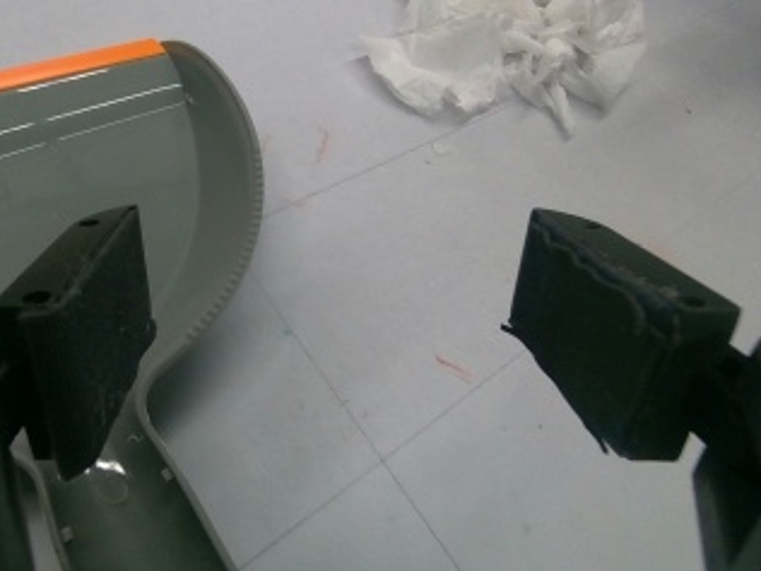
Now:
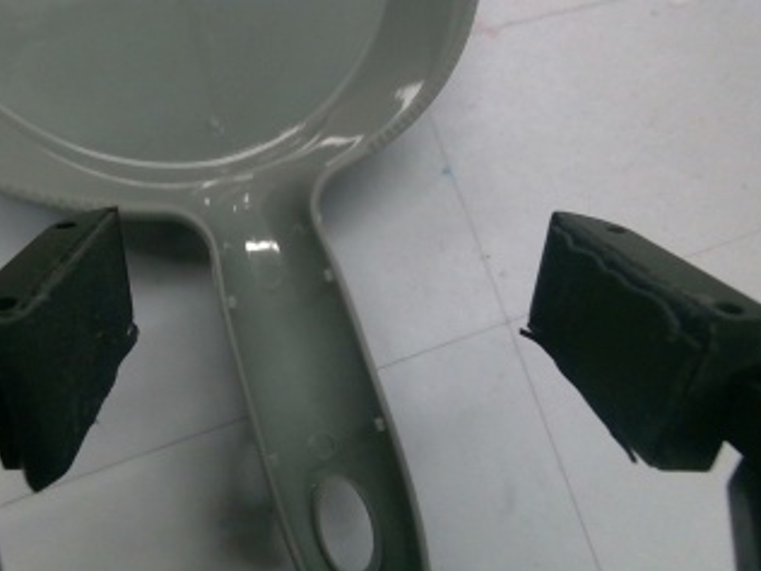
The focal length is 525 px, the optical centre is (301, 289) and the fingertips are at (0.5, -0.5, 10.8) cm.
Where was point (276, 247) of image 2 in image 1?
[118, 459]
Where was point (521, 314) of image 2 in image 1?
[392, 447]
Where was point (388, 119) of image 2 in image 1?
[210, 302]
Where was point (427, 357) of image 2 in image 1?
[313, 522]
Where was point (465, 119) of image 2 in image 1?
[295, 281]
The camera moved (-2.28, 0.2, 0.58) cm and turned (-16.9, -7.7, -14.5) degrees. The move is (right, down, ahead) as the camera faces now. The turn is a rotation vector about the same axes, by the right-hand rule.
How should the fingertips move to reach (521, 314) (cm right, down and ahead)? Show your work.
In image 1: (392, 447)
Lens distortion: small
Corrected for the turn = (392, 447) rotated by (16.9, 7.7, 14.5) degrees = (437, 317)
Shift in x = 437 − 521 = -84 px
Pixels from centre = 437 − 301 = 136 px
Depth = (focal length × move right − pixels from centre × move ahead) ÷ shift = (525 × (-2.28) − 136 × 0.58) ÷ (-84) = (-1197 − 78.88) ÷ (-84) = -1275.88 ÷ (-84) = 15.2 cm
Right of the camera = (x − centre x) × depth ÷ focal length = (521 − 301) × 15.2 ÷ 525 = 6.4 cm
Down from the camera = (y − centre y) × depth ÷ focal length = (314 − 289) × 15.2 ÷ 525 = 0.7 cm
From the fingertips = (right, down, depth) − fingertips = (6.4, 0.7, 15.2) − (0.5, -0.5, 10.8) = (5.9, 1.2, 4.4) cm
Between the fingers? no
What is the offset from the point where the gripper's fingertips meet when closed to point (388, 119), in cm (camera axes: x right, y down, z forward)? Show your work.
In image 1: (210, 302)
Lens distortion: small
Corrected for the turn = (210, 302) rotated by (16.9, 7.7, 14.5) degrees = (299, 131)
Shift in x = 299 − 388 = -89 px
Pixels from centre = 299 − 301 = -2 px
Depth = (focal length × move right − pixels from centre × move ahead) ÷ shift = (525 × (-2.28) − (-2) × 0.58) ÷ (-89) = (-1197 − (-1.16)) ÷ (-89) = -1195.84 ÷ (-89) = 13.4 cm
Right of the camera = (x − centre x) × depth ÷ focal length = (388 − 301) × 13.4 ÷ 525 = 2.2 cm
Down from the camera = (y − centre y) × depth ÷ focal length = (119 − 289) × 13.4 ÷ 525 = -4.3 cm
From the fingertips = (right, down, depth) − fingertips = (2.2, -4.3, 13.4) − (0.5, -0.5, 10.8) = (1.7, -3.8, 2.6) cm
Between the fingers? no
